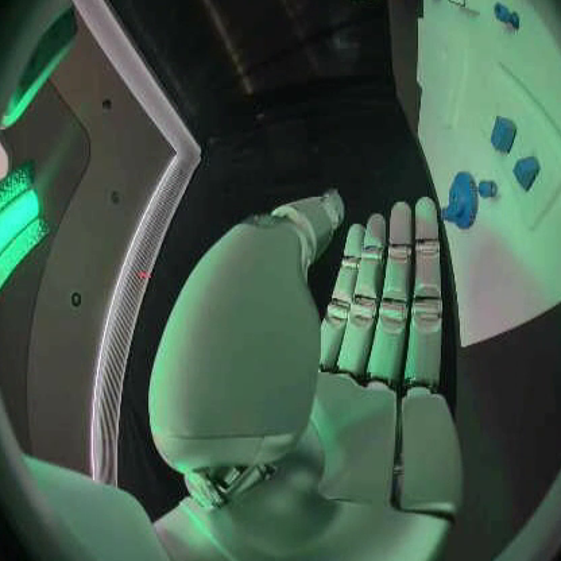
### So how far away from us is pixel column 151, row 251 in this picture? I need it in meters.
1.39 m

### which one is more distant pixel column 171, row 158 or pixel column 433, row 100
Pixel column 171, row 158

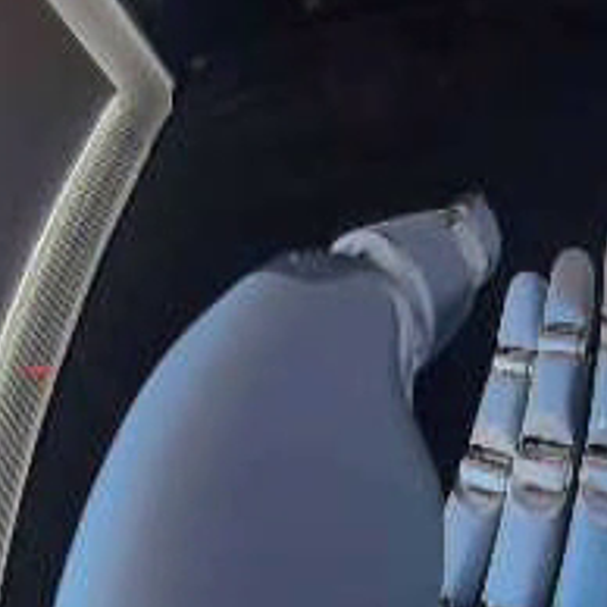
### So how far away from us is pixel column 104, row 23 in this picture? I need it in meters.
1.65 m

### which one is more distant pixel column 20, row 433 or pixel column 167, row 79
Pixel column 167, row 79

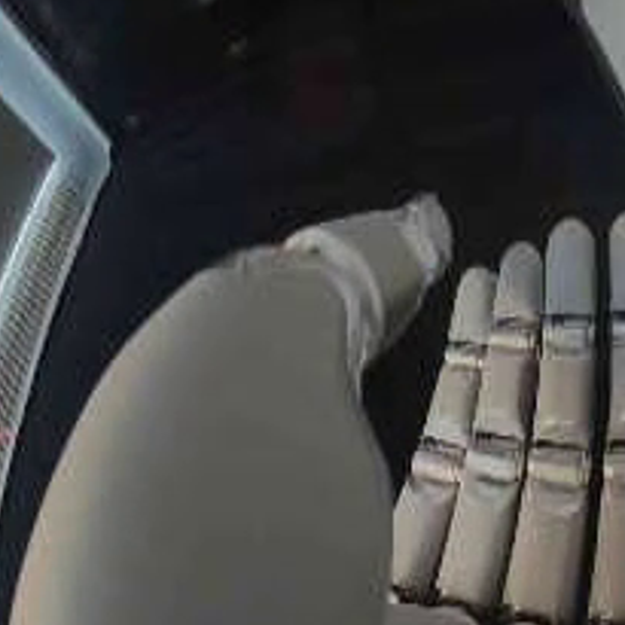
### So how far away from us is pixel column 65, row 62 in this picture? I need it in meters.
1.70 m

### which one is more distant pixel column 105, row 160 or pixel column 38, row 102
Pixel column 105, row 160

